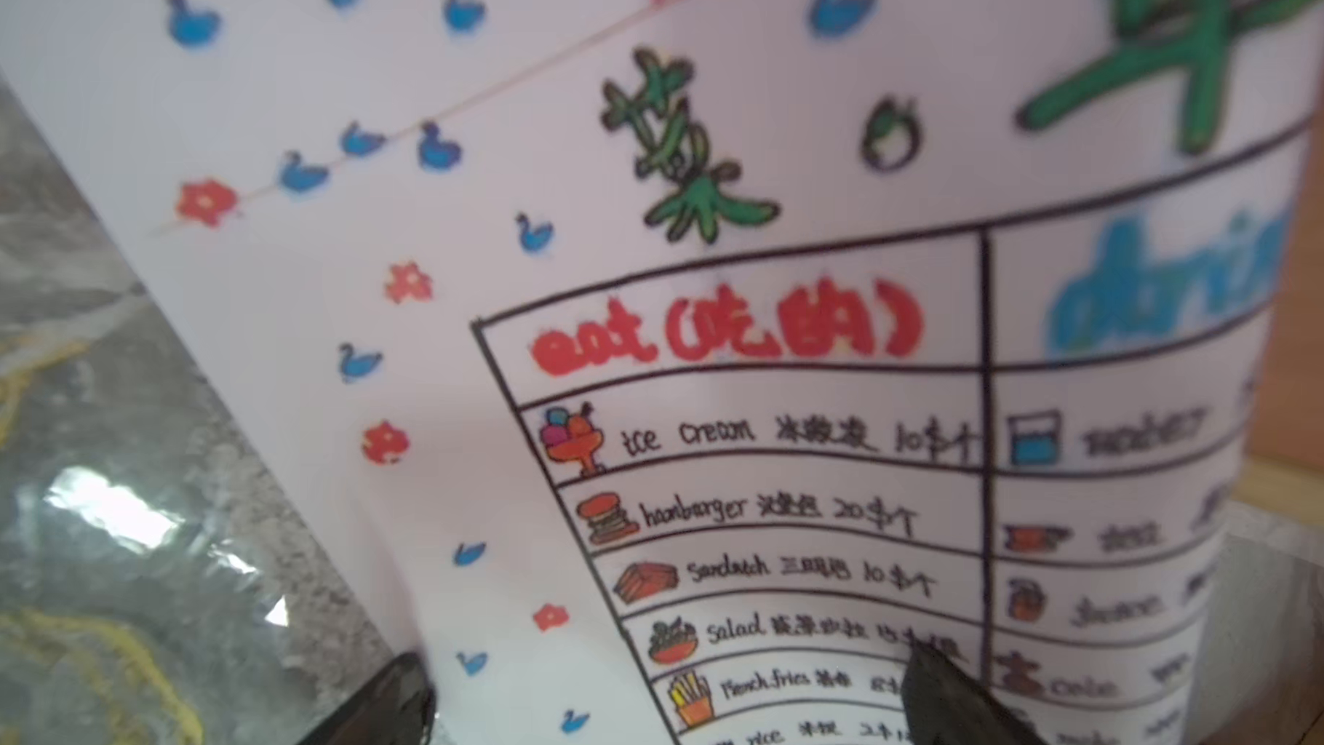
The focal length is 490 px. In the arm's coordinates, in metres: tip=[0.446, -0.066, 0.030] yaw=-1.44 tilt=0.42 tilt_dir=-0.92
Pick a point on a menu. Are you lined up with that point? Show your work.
Menu: pixel (718, 308)
Where the gripper would land: (665, 664)
Gap right in the image ≈ 0.007 m
Gap up in the image ≈ 0.066 m
Image right, in the arm's axes = (cos(yaw), sin(yaw)) = (cos(-1.44), sin(-1.44)) = (0.130, -0.991)
Image up, in the arm's axes = (-sin(yaw), cos(yaw)) = (0.991, 0.130)
Move = gap right * image right + gap up * image up = 0.007 * (0.130, -0.991) + 0.066 * (0.991, 0.130) = (0.066, 0.002) m
Goal = tip + move = (0.446, -0.066) + (0.066, 0.002) = (0.512, -0.064) m
Length of the move = sqrt(0.066^2 + 0.002^2) = 0.066 m
Lined up (within 0.02 m)? 0.066 >= 0.02, so no
